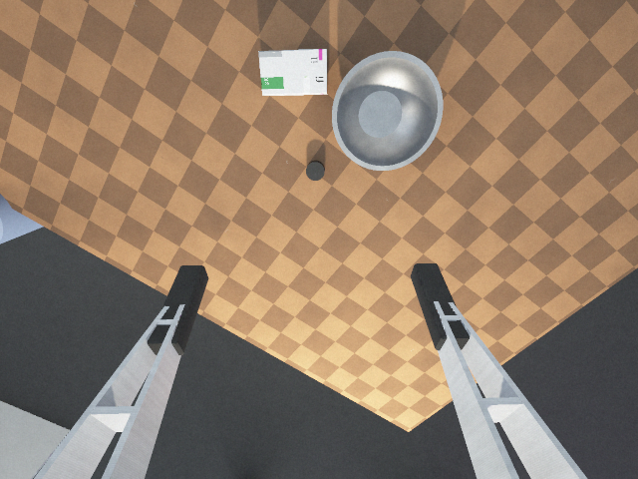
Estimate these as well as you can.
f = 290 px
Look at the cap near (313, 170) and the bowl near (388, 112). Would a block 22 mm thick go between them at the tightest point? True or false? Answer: True.
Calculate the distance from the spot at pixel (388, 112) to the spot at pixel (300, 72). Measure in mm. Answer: 97
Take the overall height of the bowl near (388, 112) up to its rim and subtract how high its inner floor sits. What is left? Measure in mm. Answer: 39
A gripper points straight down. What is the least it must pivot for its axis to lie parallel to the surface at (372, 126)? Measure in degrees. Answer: 90
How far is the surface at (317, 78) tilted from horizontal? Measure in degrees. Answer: 0
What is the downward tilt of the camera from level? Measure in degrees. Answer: 66
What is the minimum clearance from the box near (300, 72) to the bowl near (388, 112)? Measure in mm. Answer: 12
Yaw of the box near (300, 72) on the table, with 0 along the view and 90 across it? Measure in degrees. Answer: 84
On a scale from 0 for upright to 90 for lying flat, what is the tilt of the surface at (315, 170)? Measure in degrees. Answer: 90
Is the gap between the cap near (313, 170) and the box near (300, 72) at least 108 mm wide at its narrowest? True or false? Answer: False.
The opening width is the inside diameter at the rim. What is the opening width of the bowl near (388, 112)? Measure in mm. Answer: 92
